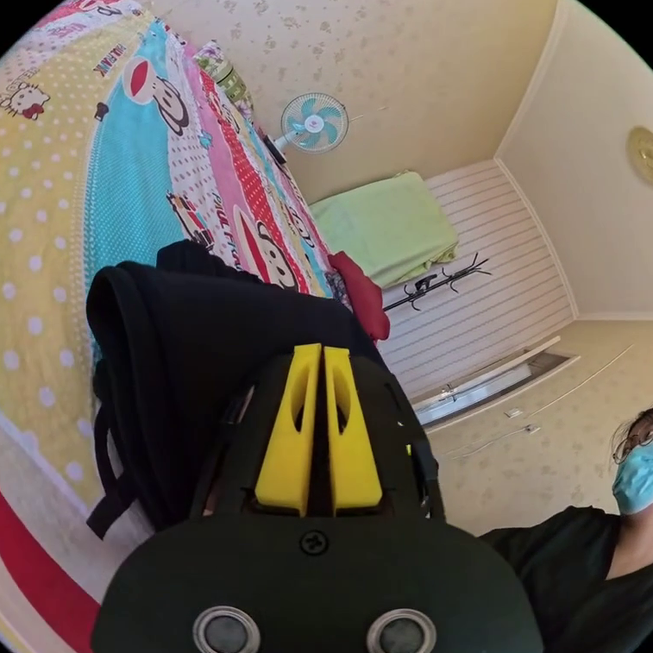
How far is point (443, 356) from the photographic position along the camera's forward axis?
2508 mm

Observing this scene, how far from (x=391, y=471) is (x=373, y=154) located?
244.2 centimetres

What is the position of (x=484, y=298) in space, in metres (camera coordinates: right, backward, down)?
(1.764, -2.393, -0.347)

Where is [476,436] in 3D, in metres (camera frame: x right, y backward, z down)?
(1.028, -1.351, 0.717)

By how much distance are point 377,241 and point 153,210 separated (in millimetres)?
2255

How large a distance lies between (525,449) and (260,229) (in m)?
1.574

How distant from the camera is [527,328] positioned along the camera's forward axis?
223.9 centimetres

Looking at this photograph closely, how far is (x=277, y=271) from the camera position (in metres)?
0.440

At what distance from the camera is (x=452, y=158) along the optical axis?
7.172ft

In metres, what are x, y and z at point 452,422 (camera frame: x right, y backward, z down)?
(1.020, -1.697, 0.747)

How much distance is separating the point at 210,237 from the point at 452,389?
2.082m

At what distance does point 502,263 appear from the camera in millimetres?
2331

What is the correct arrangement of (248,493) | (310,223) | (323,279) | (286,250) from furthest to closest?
(310,223)
(323,279)
(286,250)
(248,493)

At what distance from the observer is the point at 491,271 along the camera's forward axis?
2.366 m

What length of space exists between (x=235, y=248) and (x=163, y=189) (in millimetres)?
134

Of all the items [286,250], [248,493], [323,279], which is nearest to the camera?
[248,493]

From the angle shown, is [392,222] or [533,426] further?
[392,222]

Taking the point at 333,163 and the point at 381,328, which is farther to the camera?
the point at 333,163

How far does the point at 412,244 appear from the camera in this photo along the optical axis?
2.209m

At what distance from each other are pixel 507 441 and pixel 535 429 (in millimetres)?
191

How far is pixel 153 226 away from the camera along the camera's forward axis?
166 mm

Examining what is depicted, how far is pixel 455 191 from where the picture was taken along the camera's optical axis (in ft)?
7.990

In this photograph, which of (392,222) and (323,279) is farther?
(392,222)
